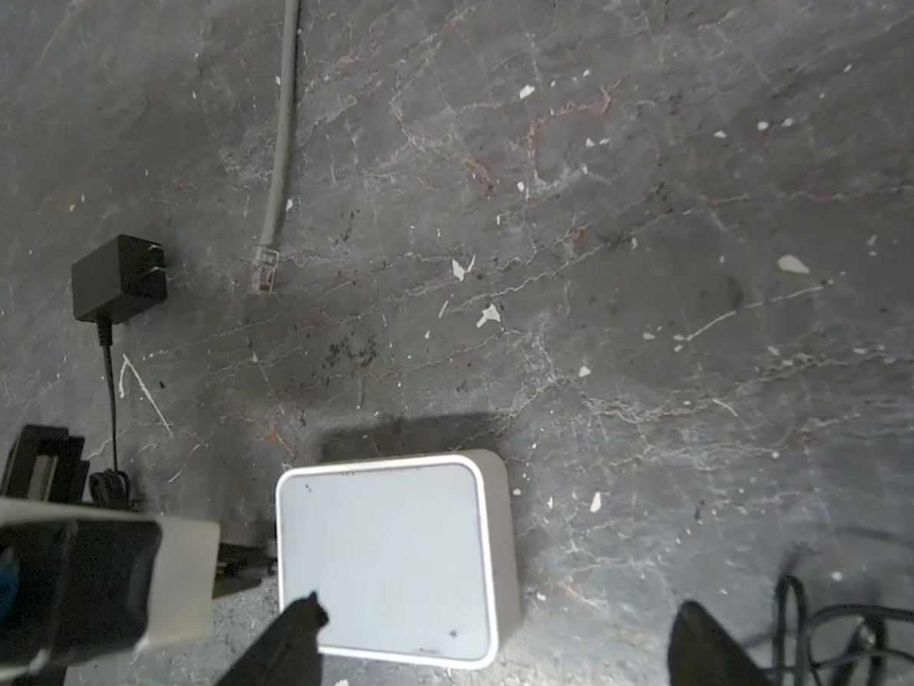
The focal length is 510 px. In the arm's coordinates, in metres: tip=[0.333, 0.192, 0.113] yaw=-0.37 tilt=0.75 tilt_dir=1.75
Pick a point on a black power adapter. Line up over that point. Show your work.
Black power adapter: at (119, 278)
Where the gripper would land: (614, 521)
Offset right in the picture ≈ -0.277 m
Offset up in the picture ≈ 0.109 m
Picture right, in the arm's axes = (cos(yaw), sin(yaw)) = (cos(-0.37), sin(-0.37)) = (0.932, -0.362)
Picture up, in the arm's axes = (-sin(yaw), cos(yaw)) = (0.362, 0.932)
Move = offset right * picture right + offset up * picture up = -0.277 * (0.932, -0.362) + 0.109 * (0.362, 0.932) = (-0.219, 0.202) m
Target = tip + move = (0.333, 0.192) + (-0.219, 0.202) = (0.114, 0.394) m
Length of the move = sqrt((-0.219)^2 + 0.202^2) = 0.298 m
Already lined up (within 0.02 m)? 0.298 >= 0.02, so no
